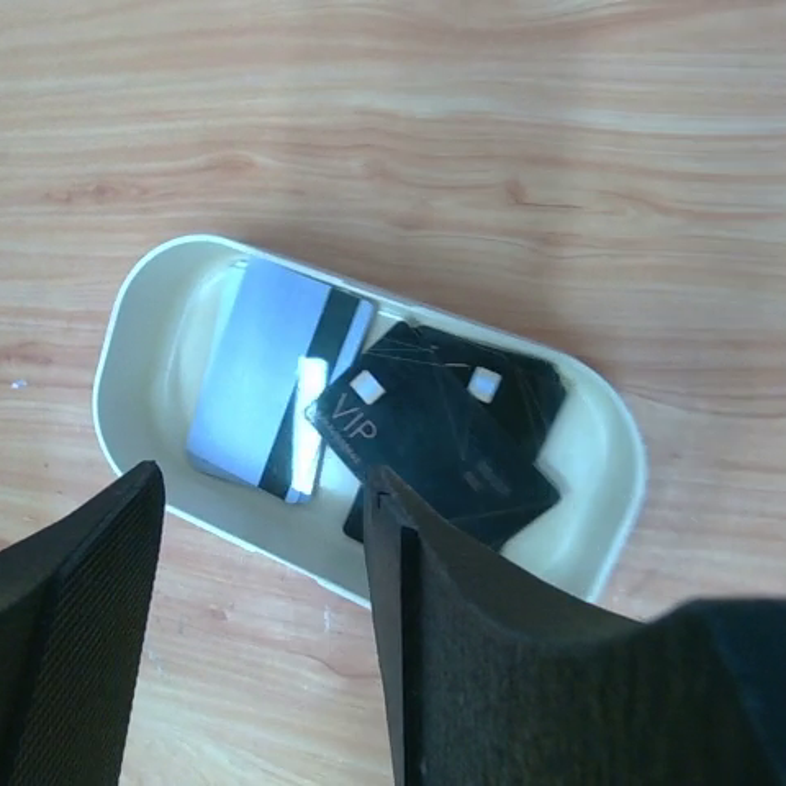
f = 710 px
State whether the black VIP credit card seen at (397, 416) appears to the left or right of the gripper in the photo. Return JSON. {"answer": "right"}
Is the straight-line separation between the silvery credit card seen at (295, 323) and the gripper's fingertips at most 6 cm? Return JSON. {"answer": false}
